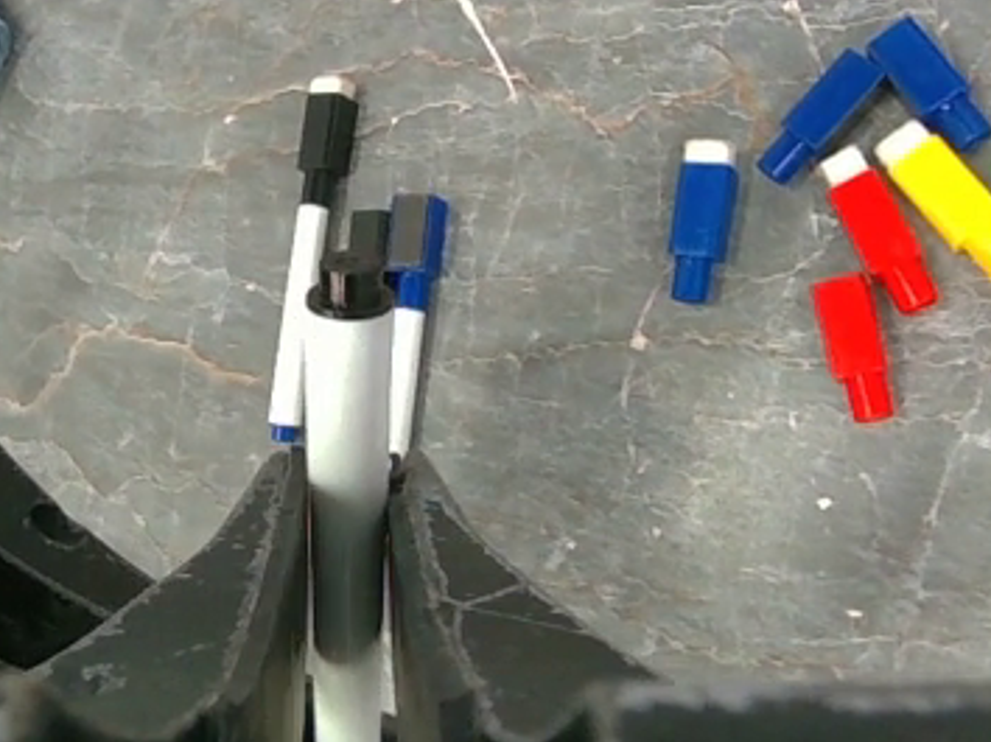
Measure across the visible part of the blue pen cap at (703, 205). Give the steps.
True span ≈ 3.9 cm
Edge pixels: (688, 299), (714, 142)
Span in the image = √((714 - 688)² + (299 - 142)²) = 159 px
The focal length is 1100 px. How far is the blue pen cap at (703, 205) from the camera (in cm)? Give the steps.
Distance = focal length · true span / span in the image = 1100 · 3.9 / 159 = 27.0 cm
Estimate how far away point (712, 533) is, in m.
0.270
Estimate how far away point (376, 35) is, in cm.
34.0
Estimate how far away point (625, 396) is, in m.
0.286
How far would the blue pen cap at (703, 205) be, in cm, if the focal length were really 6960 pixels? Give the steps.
Distance = focal length · true span / span in the image = 6960 · 3.9 / 159 = 170.7 cm
